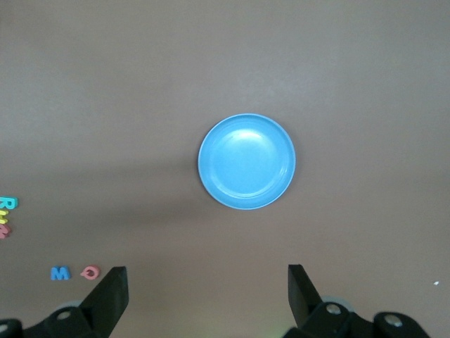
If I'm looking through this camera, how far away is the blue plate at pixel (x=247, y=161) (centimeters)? roughly 57.3 centimeters
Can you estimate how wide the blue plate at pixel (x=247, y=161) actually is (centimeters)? roughly 19.9 centimeters
